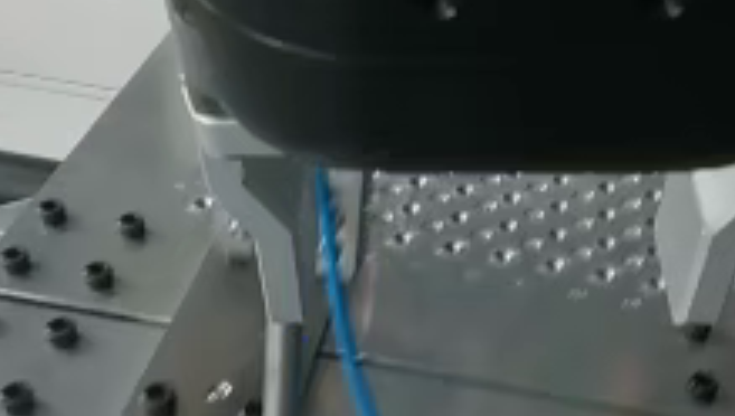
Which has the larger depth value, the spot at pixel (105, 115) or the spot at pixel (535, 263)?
the spot at pixel (105, 115)
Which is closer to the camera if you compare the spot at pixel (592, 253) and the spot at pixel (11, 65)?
the spot at pixel (592, 253)
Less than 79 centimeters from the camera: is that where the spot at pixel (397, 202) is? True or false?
true
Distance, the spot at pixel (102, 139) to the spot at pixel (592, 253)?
about 21.0 centimeters
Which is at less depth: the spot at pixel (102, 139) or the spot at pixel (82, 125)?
the spot at pixel (102, 139)
